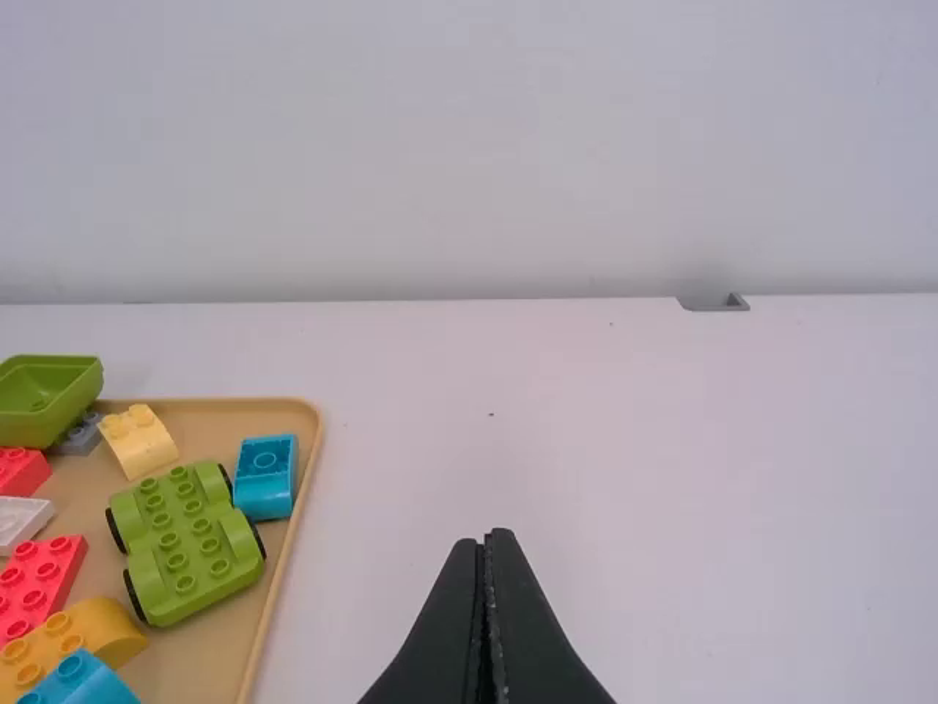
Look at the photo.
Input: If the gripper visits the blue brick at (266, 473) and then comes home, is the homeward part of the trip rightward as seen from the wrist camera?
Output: Yes.
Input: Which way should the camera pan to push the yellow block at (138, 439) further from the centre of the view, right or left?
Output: Right.
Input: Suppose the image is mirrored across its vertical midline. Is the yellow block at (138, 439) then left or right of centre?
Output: Right.
